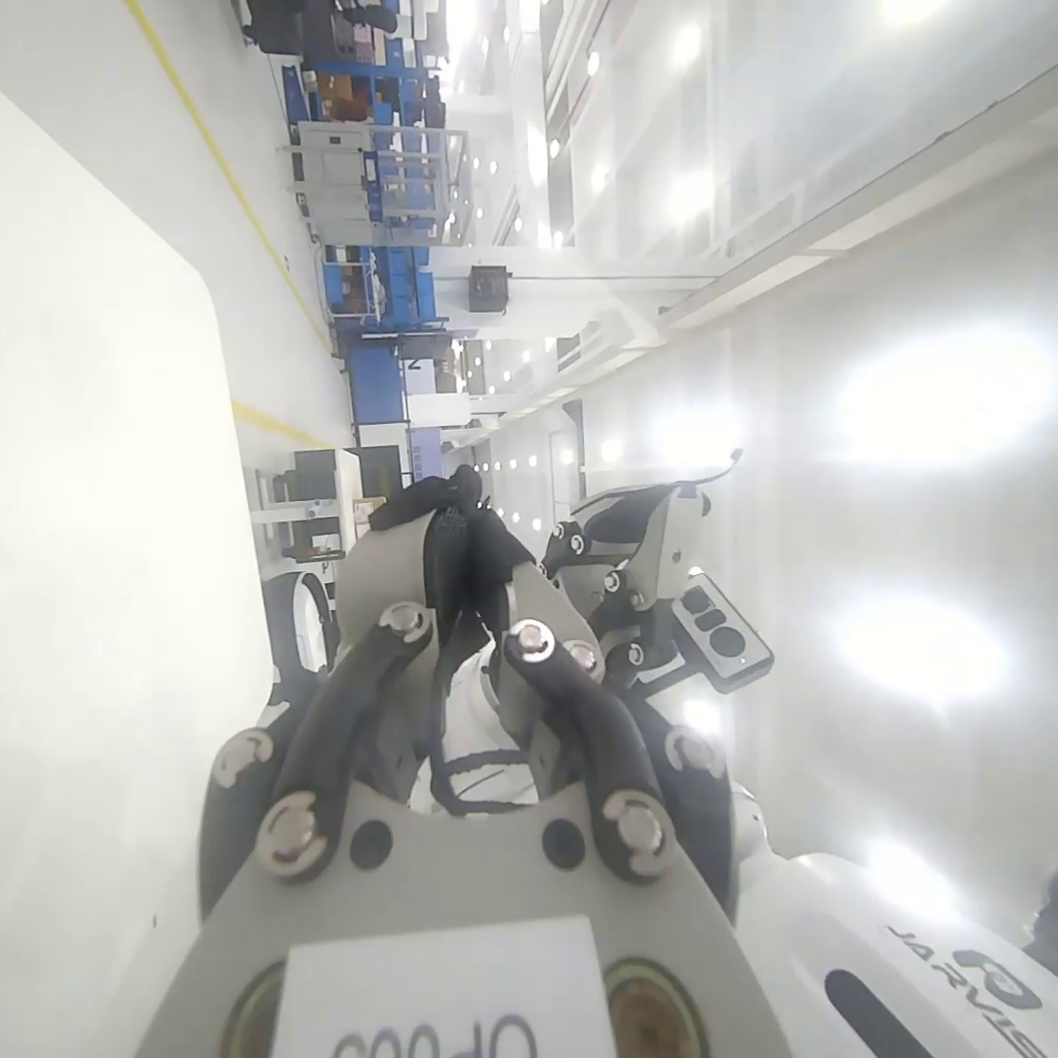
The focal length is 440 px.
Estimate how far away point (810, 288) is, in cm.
395.9
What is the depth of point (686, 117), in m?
4.35
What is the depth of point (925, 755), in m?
3.35
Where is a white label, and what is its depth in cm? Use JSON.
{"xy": [519, 990], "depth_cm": 4.8}
